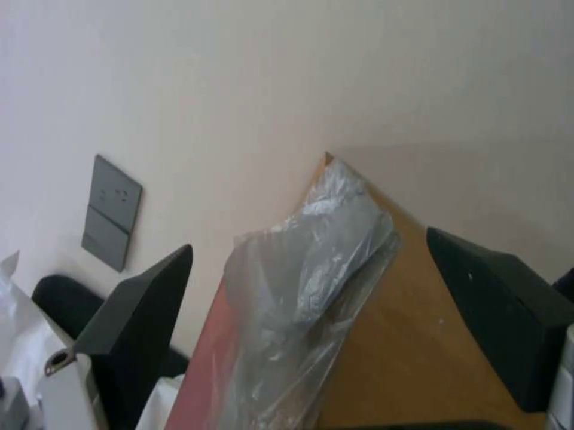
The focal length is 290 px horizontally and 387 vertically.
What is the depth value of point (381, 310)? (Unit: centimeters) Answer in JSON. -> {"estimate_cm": 26.0}
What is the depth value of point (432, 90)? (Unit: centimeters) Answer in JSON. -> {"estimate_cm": 38.2}
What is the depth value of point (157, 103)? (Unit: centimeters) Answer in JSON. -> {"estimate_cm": 45.3}
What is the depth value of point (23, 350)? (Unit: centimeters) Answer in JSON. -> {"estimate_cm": 55.1}
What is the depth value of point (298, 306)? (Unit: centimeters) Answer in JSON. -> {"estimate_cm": 14.5}
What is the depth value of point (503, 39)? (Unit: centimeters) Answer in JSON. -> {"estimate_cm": 34.8}
